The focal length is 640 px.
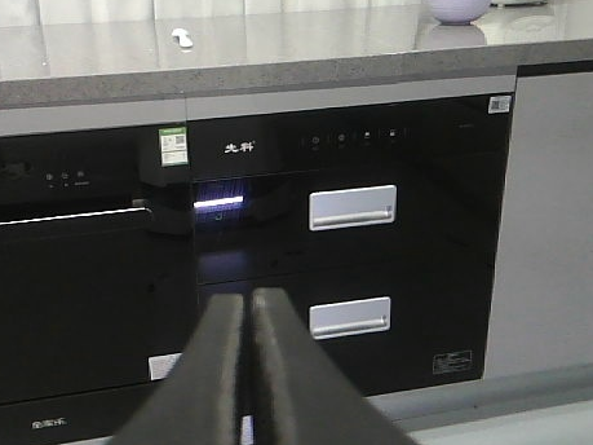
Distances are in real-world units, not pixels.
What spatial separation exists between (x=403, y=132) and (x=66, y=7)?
0.894m

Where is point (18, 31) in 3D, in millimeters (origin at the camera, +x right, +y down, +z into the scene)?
(-627, -430, 1395)

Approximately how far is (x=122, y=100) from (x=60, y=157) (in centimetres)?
13.9

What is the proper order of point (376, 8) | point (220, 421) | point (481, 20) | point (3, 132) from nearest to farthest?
point (220, 421), point (3, 132), point (481, 20), point (376, 8)

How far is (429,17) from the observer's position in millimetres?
1444

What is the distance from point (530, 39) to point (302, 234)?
1.736ft

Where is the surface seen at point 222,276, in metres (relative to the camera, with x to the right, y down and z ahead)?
(-0.135, 0.099, 1.184)

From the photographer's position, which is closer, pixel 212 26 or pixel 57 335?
pixel 57 335

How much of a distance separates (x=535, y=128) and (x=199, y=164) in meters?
0.616

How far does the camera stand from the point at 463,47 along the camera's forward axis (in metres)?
1.106

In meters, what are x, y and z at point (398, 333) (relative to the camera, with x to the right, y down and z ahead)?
(0.203, 0.221, 1.345)

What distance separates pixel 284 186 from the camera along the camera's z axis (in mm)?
1140

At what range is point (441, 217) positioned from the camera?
125.1cm

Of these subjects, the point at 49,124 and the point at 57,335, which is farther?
the point at 57,335

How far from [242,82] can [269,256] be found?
33.6 cm

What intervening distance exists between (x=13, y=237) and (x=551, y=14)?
119.9 cm

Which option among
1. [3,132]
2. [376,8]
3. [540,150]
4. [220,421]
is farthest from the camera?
[376,8]

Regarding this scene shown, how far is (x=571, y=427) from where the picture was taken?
1481 millimetres

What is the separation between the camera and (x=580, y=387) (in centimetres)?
154.5

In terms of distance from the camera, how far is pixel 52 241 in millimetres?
1060

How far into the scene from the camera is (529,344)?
1442 mm

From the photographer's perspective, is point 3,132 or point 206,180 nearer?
point 3,132

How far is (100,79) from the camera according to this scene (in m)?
0.968
